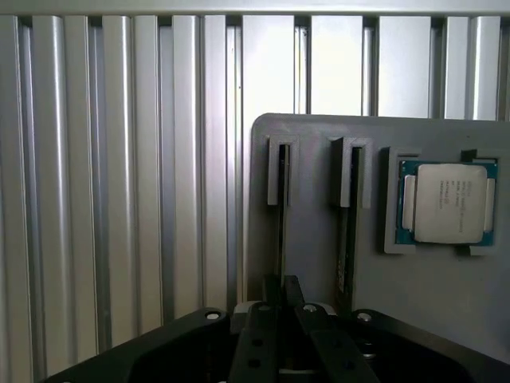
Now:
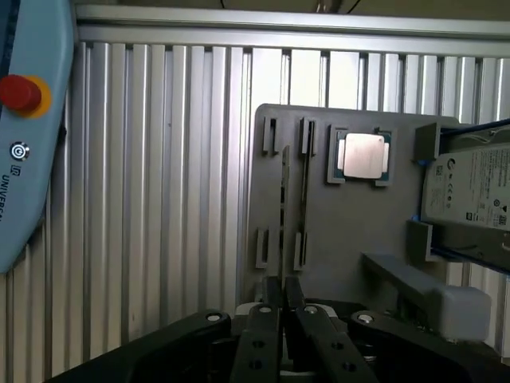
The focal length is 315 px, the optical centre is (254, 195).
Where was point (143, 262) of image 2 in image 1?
out of view
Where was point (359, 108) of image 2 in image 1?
[433, 112]
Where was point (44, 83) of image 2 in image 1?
out of view
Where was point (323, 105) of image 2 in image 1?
[368, 109]
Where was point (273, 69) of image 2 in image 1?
[280, 50]
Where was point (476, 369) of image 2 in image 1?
on the gripper
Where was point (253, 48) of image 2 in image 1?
[244, 15]
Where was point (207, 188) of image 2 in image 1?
[173, 262]
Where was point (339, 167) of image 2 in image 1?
[406, 225]
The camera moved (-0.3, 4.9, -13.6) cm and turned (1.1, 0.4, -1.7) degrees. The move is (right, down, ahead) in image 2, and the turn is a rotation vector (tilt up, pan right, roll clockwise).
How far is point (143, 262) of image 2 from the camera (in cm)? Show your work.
Same point in image 1: out of view, so can't triangulate
Estimated depth ≈ 32.2 cm
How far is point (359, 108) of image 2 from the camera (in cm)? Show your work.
Same point in image 1: (433, 112)
Lens distortion: small
Corrected for the turn = (433, 112) rotated by (-1.1, -0.4, 1.7) degrees = (432, 124)
Shift in x = 432 - 359 = 73 px
Pixels from centre = 432 - 254 = 178 px
Depth = (focal length · move right - pixels from centre · move ahead) / shift = (315 · (-0.3) - 178 · (-13.6)) / 73 = (-94.5 - (-2420.8)) / 73 = 2326.3 / 73 = 31.9 cm
